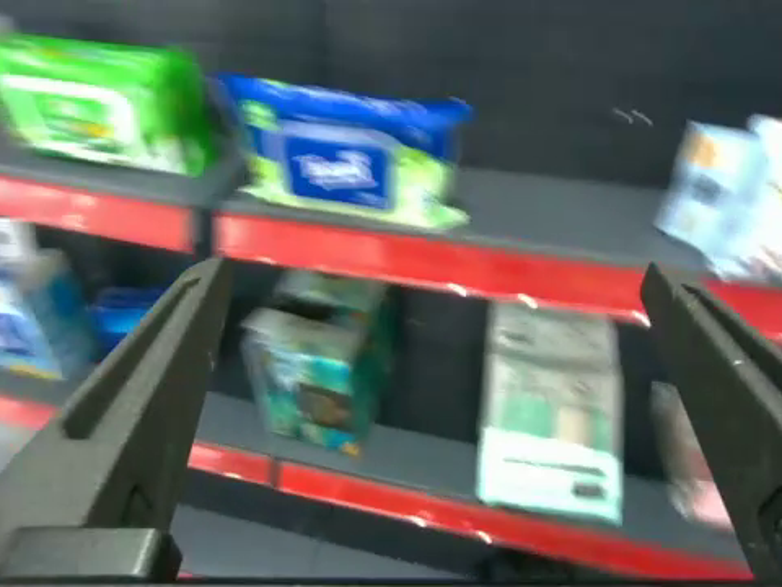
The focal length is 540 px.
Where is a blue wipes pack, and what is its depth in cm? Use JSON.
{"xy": [347, 152], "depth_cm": 42.2}
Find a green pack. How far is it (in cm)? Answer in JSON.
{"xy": [101, 100], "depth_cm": 47.2}
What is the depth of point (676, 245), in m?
0.444
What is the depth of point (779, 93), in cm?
59.4
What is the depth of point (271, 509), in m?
1.007
